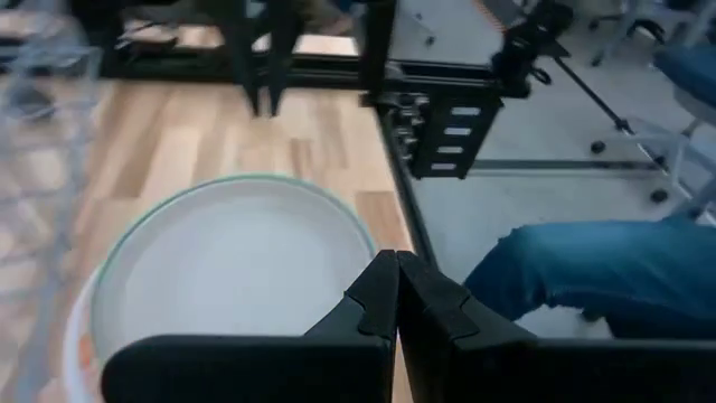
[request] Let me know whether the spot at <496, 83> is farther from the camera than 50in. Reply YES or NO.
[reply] NO
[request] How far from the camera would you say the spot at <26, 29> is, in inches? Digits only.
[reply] 21.0
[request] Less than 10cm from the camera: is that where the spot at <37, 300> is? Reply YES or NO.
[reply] NO
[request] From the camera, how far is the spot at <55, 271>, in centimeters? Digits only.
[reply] 30.2
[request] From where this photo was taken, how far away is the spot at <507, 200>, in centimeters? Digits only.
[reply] 156.3
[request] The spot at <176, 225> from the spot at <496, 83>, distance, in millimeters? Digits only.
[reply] 530
